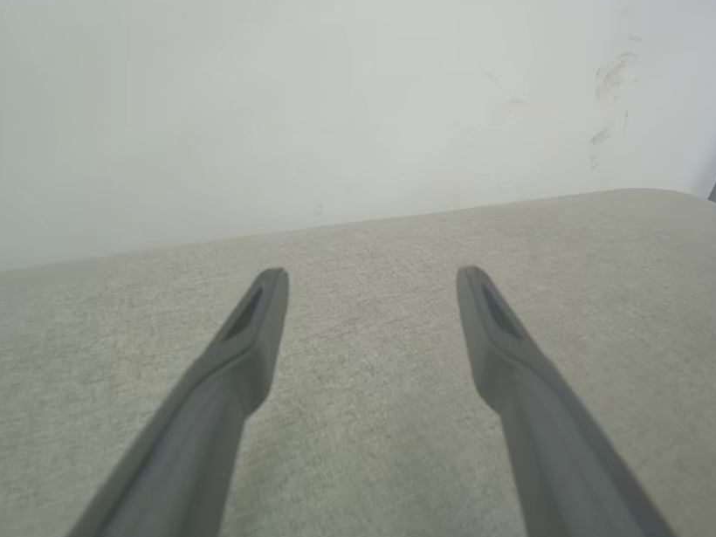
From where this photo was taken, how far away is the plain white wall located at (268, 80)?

In camera coordinates, the plain white wall located at (268, 80) has a depth of 40.5 cm.

